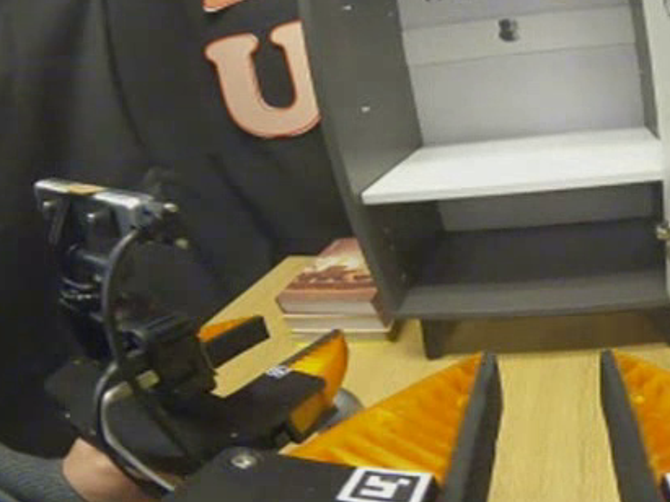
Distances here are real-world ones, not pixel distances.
the spot at pixel (496,103)–the spot at pixel (243,439) distance - 75.0 cm
the spot at pixel (243,439) camera range - 26.1 cm
the spot at pixel (292,432) vs the spot at pixel (499,284) closest - The spot at pixel (292,432)
range to the spot at pixel (563,367) - 58.5 cm
